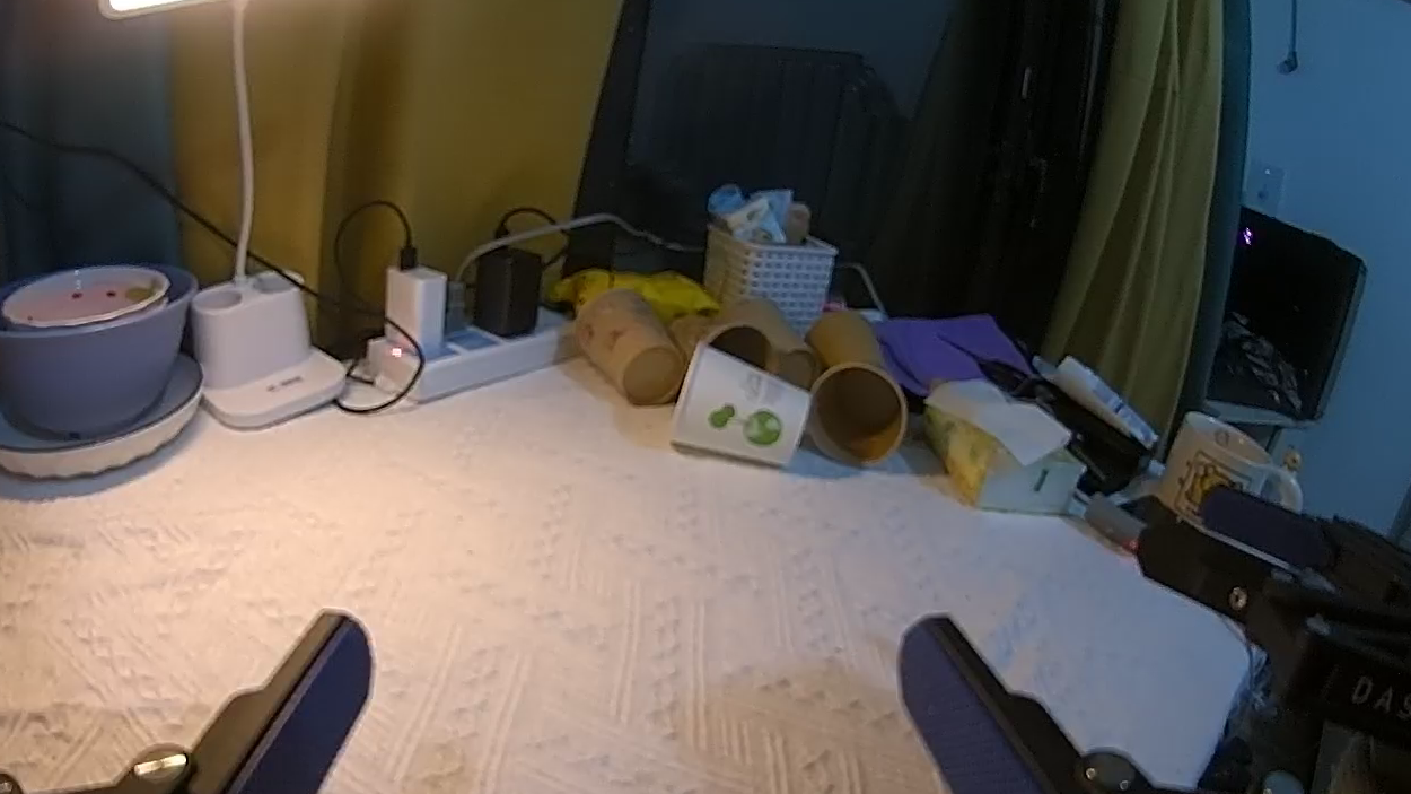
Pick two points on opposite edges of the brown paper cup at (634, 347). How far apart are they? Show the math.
True size ≈ 5.7 cm
Edge pixels: (601, 371), (664, 327)
Size in pixels = √((664 − 601)² + (371 − 327)²) = 77 px
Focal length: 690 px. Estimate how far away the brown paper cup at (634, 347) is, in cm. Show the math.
Distance = focal length × true size ÷ size in pixels = 690 × 5.7 ÷ 77 = 51.1 cm
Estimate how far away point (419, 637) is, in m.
0.28
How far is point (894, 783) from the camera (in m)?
0.24
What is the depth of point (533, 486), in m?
0.40
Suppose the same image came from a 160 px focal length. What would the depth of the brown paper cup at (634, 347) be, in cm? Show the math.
Distance = focal length × true size ÷ size in pixels = 160 × 5.7 ÷ 77 = 11.8 cm
